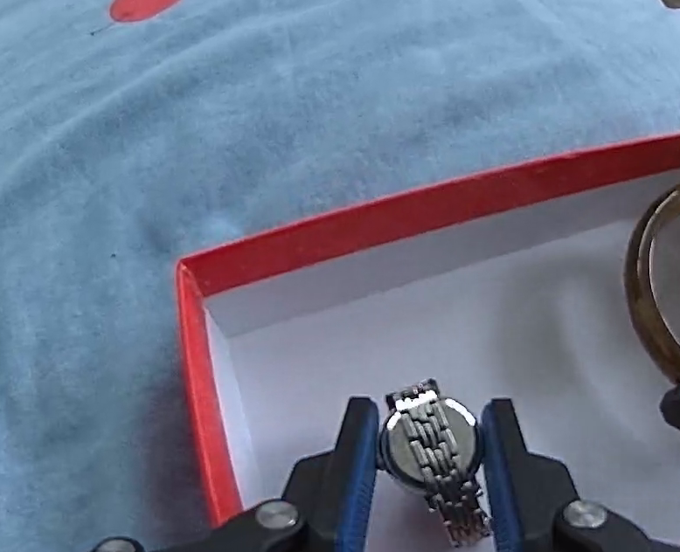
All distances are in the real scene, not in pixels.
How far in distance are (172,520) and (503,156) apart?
15.0 cm

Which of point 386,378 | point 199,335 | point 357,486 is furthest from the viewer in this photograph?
point 386,378

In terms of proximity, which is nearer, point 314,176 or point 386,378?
point 386,378

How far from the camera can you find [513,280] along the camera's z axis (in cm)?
14.9

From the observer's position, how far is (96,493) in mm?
120

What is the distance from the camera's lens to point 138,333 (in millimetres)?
145

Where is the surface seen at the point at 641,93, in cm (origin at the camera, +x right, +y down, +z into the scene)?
(12.7, -8.0, 19.5)

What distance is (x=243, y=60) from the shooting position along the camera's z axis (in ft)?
0.687

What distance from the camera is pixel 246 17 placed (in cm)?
23.2

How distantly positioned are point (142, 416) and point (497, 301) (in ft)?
0.335

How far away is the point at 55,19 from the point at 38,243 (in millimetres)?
175

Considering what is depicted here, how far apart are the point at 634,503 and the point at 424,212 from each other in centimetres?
9.3

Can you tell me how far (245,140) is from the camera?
0.600 ft

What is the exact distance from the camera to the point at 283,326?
5.71 inches

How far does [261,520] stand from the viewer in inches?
3.06

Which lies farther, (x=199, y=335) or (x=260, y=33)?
(x=260, y=33)

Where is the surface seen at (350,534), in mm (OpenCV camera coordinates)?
(1, 40, 77)

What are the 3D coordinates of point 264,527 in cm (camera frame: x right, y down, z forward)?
(-1.3, 3.8, 7.6)

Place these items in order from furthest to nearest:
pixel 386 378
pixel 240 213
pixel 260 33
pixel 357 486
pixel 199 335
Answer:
pixel 260 33
pixel 240 213
pixel 386 378
pixel 199 335
pixel 357 486

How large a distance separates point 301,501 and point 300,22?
0.679ft

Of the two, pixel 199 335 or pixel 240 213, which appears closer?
pixel 199 335

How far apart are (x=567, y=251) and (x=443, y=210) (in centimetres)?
4.9

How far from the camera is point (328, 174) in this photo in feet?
0.565
